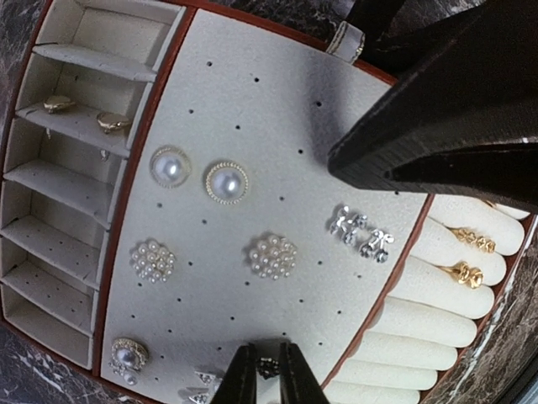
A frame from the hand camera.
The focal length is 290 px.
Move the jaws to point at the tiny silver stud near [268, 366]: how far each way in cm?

Left: 0.0 cm; down: 0.3 cm

